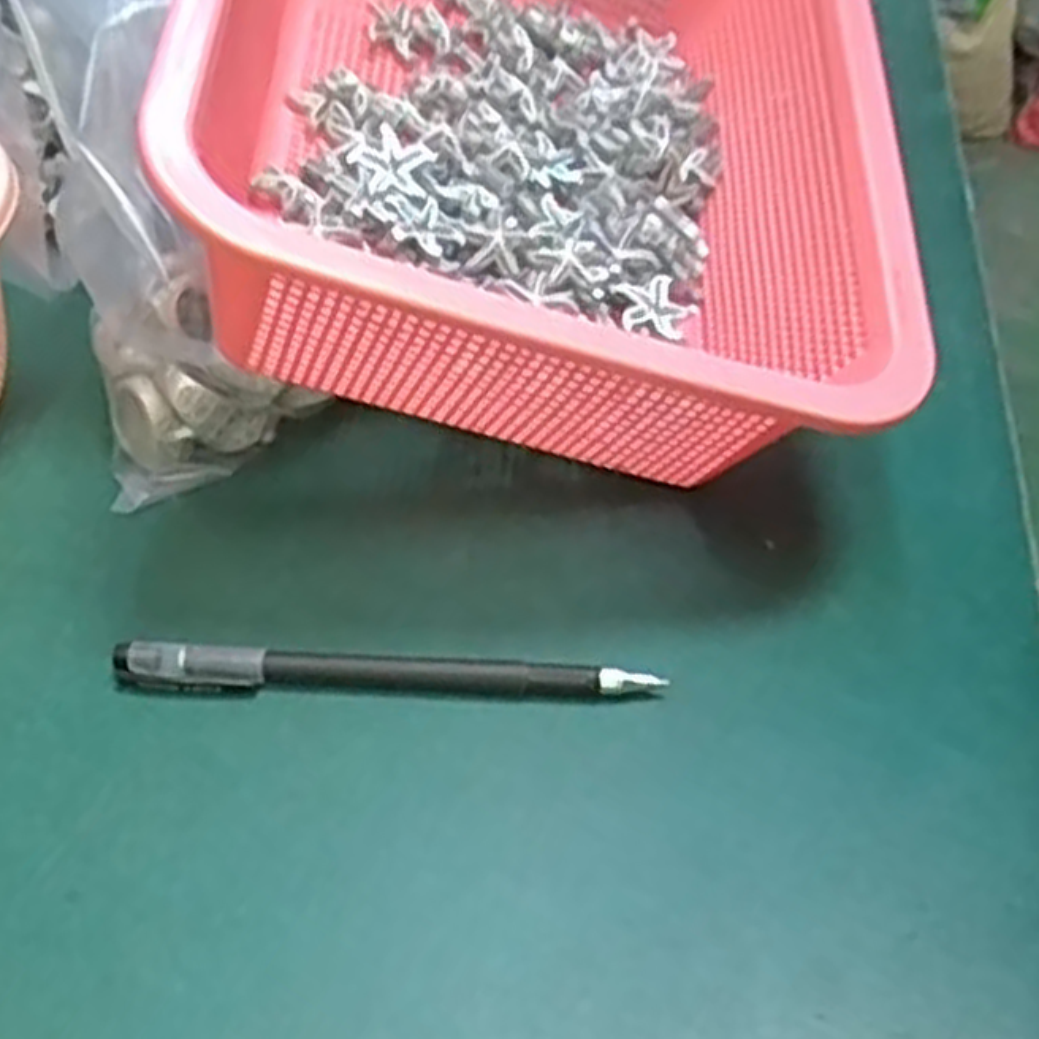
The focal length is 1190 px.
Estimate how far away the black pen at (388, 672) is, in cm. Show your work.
Opposite edges: (111, 665), (662, 693)
Actual size across the view ≈ 15.7 cm
Size in pixels = √((662 - 111)² + (693 - 665)²) = 552 px
Depth = focal length · actual size / size in pixels = 1190 · 15.7 / 552 = 33.8 cm
